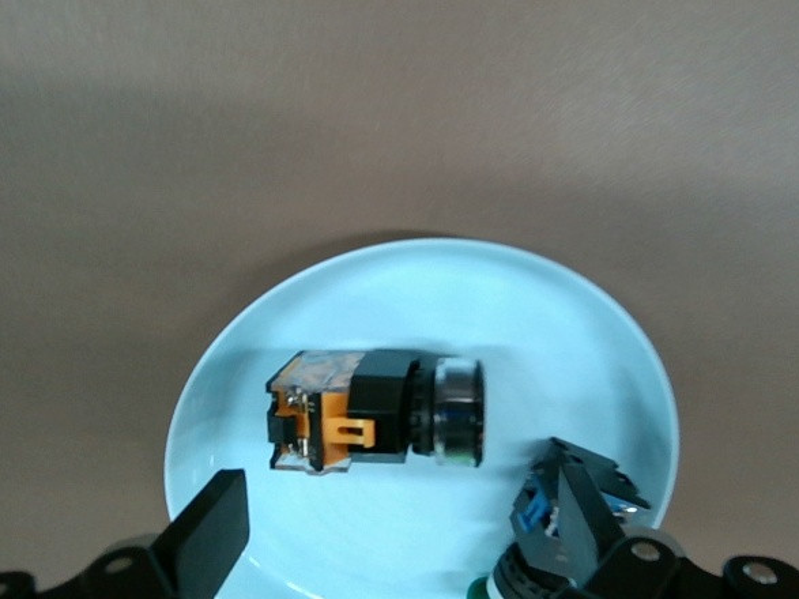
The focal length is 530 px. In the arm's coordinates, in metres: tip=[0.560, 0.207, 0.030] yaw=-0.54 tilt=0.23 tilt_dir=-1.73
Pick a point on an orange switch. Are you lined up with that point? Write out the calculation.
Orange switch: at (373, 409)
Where the gripper would land: (406, 467)
Offset right in the picture ≈ -0.009 m
Offset up in the picture ≈ 0.024 m
Picture right, in the arm's axes = (cos(yaw), sin(yaw)) = (cos(-0.54), sin(-0.54)) = (0.858, -0.514)
Picture up, in the arm's axes = (-sin(yaw), cos(yaw)) = (0.514, 0.858)
Move = offset right * picture right + offset up * picture up = -0.009 * (0.858, -0.514) + 0.024 * (0.514, 0.858) = (0.005, 0.025) m
Target = tip + move = (0.560, 0.207) + (0.005, 0.025) = (0.565, 0.232) m
Length of the move = sqrt(0.005^2 + 0.025^2) = 0.025 m
Lined up (within 0.02 m)? 0.025 >= 0.02, so no
